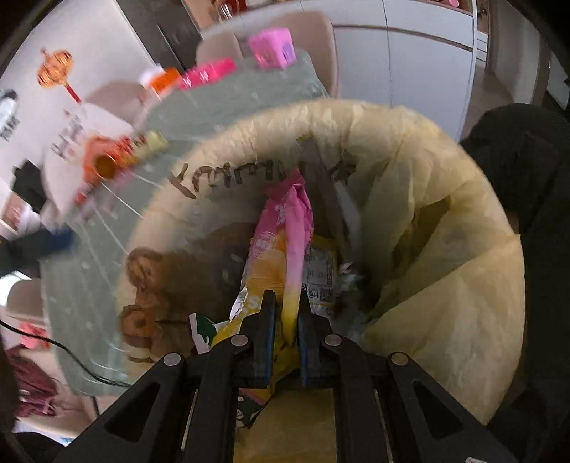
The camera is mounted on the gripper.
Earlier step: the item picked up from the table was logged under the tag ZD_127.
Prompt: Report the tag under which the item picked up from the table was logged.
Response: ZD_127

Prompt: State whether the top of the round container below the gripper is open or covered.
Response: open

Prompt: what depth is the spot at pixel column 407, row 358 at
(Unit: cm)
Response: 6.1 centimeters.

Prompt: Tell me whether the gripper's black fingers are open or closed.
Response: slightly open

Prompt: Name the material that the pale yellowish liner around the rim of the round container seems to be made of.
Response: thin plastic

